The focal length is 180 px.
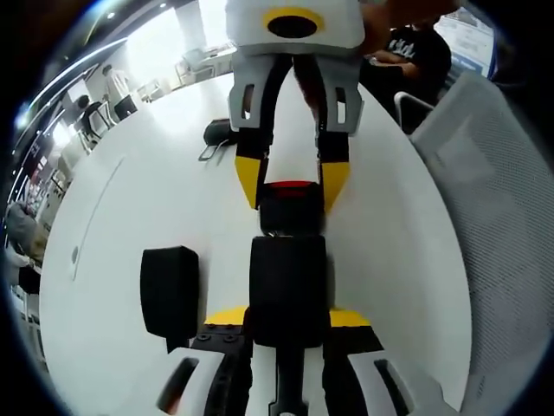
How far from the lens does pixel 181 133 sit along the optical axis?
258 millimetres

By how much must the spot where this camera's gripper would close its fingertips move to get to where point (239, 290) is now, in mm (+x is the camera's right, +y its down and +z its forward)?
(-39, -5, 15)

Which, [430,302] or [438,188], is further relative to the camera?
[438,188]

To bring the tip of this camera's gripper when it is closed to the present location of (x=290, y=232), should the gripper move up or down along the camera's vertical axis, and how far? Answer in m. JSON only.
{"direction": "up", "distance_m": 0.049}

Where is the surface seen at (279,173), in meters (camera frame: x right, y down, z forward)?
(-0.007, -0.048, 0.186)

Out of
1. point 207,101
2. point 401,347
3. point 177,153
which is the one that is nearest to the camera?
point 401,347

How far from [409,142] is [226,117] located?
0.296 meters

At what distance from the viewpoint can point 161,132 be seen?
0.281m

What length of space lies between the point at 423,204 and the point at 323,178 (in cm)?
12.3

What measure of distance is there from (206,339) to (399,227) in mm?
169

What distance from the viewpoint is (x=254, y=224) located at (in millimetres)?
158

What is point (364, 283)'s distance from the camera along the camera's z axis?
0.126 meters

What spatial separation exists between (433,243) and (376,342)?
0.429ft

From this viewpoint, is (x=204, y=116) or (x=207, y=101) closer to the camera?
(x=204, y=116)

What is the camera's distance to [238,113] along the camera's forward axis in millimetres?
117

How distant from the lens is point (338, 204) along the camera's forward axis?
0.534 ft

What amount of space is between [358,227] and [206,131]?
0.220m

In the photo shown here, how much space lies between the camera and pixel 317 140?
0.407ft

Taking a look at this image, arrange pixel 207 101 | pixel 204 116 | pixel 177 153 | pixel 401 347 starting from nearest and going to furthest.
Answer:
1. pixel 401 347
2. pixel 177 153
3. pixel 204 116
4. pixel 207 101

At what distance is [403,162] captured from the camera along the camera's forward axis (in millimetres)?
187

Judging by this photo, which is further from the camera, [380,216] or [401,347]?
[380,216]

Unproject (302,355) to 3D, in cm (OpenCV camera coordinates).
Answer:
(1.0, 8.4, 9.2)

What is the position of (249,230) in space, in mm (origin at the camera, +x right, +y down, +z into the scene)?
(-31, 9, 155)

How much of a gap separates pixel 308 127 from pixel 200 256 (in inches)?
8.08

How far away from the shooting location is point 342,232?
14.9cm

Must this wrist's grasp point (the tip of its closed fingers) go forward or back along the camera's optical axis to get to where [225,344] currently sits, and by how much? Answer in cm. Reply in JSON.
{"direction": "back", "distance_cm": 5.2}

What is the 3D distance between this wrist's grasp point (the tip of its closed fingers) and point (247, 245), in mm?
62
